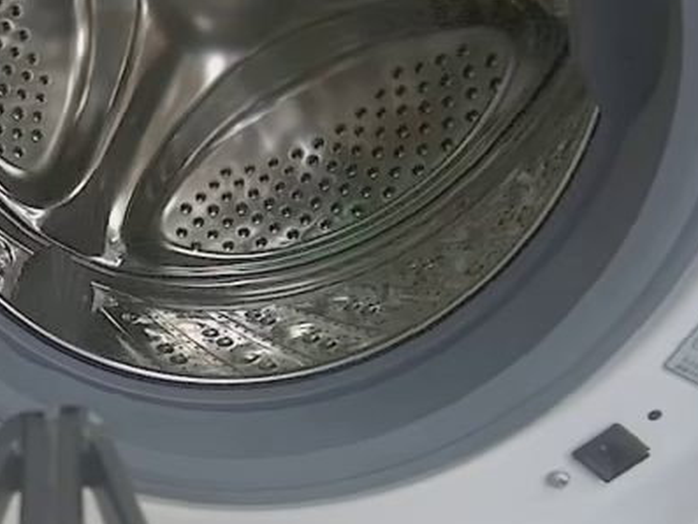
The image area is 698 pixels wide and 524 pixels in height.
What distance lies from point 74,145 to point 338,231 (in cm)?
24.0

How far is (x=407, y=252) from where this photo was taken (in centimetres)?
78.4

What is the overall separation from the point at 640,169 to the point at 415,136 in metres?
0.419

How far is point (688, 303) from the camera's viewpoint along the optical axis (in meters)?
0.379

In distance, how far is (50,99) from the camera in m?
0.694

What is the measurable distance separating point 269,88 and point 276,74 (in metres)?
0.012

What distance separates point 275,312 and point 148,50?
237mm

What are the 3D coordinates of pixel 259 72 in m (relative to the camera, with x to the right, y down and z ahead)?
(-0.072, -0.148, 0.715)

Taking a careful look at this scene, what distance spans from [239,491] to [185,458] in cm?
3.0

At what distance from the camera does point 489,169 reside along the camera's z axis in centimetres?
78.6

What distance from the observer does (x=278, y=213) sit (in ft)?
2.552

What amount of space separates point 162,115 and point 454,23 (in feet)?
0.745

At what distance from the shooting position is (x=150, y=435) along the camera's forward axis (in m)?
0.394

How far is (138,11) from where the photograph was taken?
670 millimetres

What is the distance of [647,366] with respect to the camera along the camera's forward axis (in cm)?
39.0

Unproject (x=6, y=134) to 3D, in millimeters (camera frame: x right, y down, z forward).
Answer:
(-280, -112, 701)

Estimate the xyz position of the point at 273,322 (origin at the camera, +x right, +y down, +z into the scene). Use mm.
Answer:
(-62, 50, 742)

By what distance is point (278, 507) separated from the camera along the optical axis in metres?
0.407
